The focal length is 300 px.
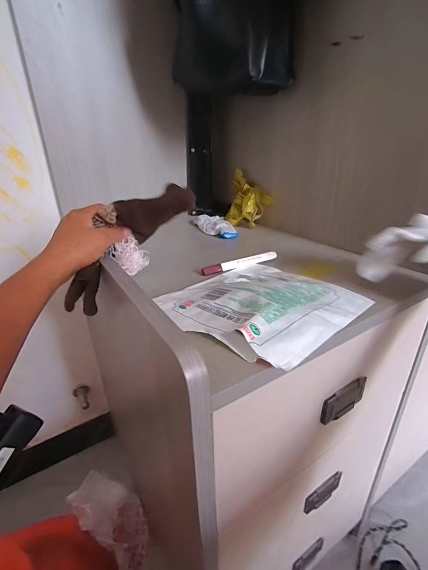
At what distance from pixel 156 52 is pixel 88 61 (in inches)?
5.68

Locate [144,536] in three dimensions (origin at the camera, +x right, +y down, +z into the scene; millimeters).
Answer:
(-161, 581, 688)

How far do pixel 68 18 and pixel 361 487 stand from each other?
104.4 cm

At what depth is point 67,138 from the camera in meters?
0.590

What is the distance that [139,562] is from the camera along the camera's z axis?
2.147 ft

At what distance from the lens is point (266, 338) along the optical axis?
26.3 cm

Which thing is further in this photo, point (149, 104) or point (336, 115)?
point (149, 104)

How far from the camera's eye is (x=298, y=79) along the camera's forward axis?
508 mm

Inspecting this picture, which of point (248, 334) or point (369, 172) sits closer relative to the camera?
point (248, 334)

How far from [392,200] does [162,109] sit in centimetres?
51.1

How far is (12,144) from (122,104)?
0.228m

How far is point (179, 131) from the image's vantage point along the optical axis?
2.275 feet

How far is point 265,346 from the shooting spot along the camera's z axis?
25.7cm

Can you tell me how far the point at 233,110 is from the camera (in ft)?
2.109

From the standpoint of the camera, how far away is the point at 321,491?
17.09 inches

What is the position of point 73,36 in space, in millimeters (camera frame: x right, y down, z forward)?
(-254, -452, 540)

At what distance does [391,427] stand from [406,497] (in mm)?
526

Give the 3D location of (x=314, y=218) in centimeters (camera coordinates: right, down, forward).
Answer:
(19.0, -12.5, 56.1)

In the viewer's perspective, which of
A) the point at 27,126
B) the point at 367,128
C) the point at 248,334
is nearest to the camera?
the point at 248,334

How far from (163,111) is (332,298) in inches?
22.40

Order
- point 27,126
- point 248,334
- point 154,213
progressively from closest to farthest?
1. point 248,334
2. point 154,213
3. point 27,126

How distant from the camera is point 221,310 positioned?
0.309 metres

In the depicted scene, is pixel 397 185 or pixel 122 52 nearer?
pixel 397 185
